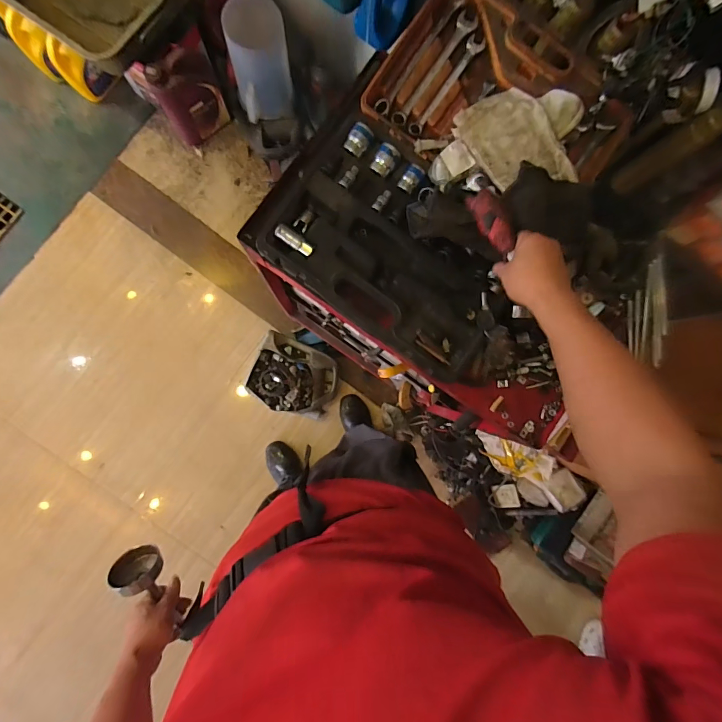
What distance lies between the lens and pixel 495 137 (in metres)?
0.57

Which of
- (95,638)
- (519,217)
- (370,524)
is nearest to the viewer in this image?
(370,524)

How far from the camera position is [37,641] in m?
1.30

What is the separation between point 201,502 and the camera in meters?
1.39

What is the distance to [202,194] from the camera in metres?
1.42

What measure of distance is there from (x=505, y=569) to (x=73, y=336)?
187.3cm

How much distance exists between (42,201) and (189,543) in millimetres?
1386

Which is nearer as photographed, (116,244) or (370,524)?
(370,524)

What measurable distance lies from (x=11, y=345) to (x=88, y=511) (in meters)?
0.68

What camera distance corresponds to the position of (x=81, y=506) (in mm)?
1382

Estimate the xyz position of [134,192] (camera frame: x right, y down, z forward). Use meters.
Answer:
(-0.838, -0.623, 1.402)

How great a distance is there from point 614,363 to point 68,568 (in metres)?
1.77

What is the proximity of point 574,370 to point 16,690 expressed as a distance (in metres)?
2.02

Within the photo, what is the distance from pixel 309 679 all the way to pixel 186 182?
1.59m

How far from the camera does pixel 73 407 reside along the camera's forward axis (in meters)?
1.40

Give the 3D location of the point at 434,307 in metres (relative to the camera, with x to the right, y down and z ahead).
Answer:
(0.119, -0.086, 0.609)

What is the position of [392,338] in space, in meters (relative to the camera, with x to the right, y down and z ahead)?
(0.051, -0.036, 0.611)

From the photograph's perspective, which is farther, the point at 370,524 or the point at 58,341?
the point at 58,341

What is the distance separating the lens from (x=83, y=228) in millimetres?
1419

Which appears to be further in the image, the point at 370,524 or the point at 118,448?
the point at 118,448

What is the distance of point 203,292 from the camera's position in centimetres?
142.3

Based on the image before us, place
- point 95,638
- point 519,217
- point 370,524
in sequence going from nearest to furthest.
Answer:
point 370,524, point 519,217, point 95,638

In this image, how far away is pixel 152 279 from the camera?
4.618ft
